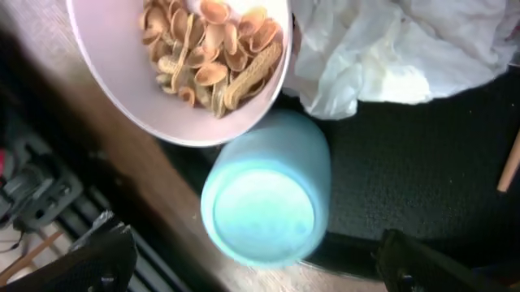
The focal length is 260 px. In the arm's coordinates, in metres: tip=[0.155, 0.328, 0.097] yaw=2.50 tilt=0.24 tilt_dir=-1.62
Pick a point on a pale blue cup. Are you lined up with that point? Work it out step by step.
Pale blue cup: pixel (264, 206)
Going straight down, the gripper lands at: (263, 215)
Offset right in the image ~ 0.000 m
Offset up in the image ~ 0.005 m
Image right, in the arm's axes = (cos(yaw), sin(yaw)) = (cos(2.50), sin(2.50)) = (-0.801, 0.598)
Image up, in the arm's axes = (-sin(yaw), cos(yaw)) = (-0.598, -0.801)
Move = offset right * image right + offset up * image up = 0.000 * (-0.801, 0.598) + 0.005 * (-0.598, -0.801) = (-0.003, -0.004) m
Target = tip + move = (0.155, 0.328) + (-0.003, -0.004) = (0.152, 0.324) m
Length of the move = sqrt((-0.003)**2 + (-0.004)**2) = 0.005 m
Lined up (within 0.02 m)? 0.005 < 0.02, so yes
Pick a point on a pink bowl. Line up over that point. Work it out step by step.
Pink bowl: pixel (130, 105)
Going straight down, the gripper lands at: (263, 215)
Offset right in the image ~ -0.086 m
Offset up in the image ~ 0.043 m
Image right, in the arm's axes = (cos(yaw), sin(yaw)) = (cos(2.50), sin(2.50)) = (-0.801, 0.598)
Image up, in the arm's axes = (-sin(yaw), cos(yaw)) = (-0.598, -0.801)
Move = offset right * image right + offset up * image up = -0.086 * (-0.801, 0.598) + 0.043 * (-0.598, -0.801) = (0.043, -0.086) m
Target = tip + move = (0.155, 0.328) + (0.043, -0.086) = (0.198, 0.242) m
Length of the move = sqrt(0.043**2 + (-0.086)**2) = 0.096 m
Lined up already (within 0.02 m)? 0.096 >= 0.02, so no
